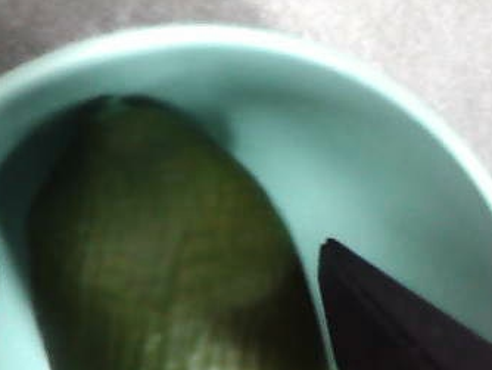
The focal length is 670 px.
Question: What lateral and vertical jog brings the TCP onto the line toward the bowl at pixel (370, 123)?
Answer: Right: 1.5 inches, then up: 1.0 inches.

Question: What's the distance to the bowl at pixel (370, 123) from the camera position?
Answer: About 4.8 inches.

